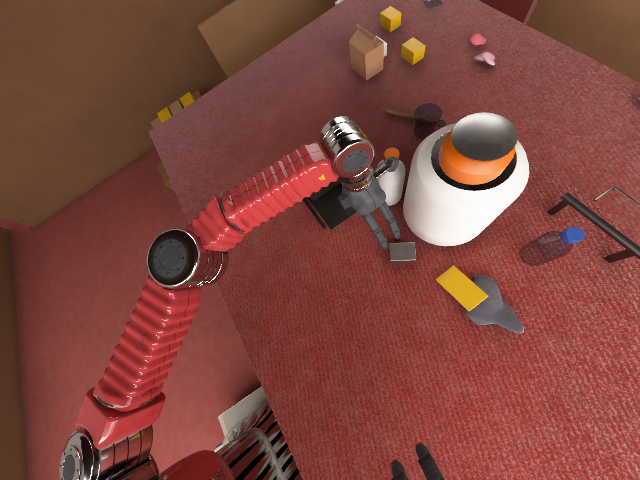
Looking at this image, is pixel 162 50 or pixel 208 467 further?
pixel 162 50

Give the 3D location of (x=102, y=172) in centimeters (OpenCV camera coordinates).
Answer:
(-173.5, -53.9, 203.3)

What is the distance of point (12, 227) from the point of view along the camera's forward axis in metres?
2.138

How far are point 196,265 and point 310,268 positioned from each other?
0.331 metres

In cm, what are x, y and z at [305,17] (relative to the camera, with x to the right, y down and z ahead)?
(-9.9, -151.4, 173.4)

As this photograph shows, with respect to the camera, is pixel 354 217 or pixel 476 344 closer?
pixel 476 344

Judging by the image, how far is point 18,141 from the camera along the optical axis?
161.9 centimetres

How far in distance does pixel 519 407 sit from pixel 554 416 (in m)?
0.057

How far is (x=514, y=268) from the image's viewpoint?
22.72 inches

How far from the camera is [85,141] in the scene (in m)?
1.811

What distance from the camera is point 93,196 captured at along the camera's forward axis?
2049mm

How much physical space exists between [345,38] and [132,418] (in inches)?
48.33

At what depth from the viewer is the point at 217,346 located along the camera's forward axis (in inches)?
56.25

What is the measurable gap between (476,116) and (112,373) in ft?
2.384

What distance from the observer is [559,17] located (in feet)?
4.303

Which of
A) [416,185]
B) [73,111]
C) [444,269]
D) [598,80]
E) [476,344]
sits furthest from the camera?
[73,111]

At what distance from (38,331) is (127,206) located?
1004 millimetres

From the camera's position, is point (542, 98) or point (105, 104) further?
point (105, 104)

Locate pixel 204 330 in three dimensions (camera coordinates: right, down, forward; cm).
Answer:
(-66.9, 52.4, 147.6)

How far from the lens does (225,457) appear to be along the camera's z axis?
25.68 inches

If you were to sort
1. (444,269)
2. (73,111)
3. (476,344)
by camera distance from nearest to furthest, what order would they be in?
(476,344) → (444,269) → (73,111)

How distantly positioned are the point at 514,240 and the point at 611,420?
36.1cm

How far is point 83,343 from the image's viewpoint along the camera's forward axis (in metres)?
1.621
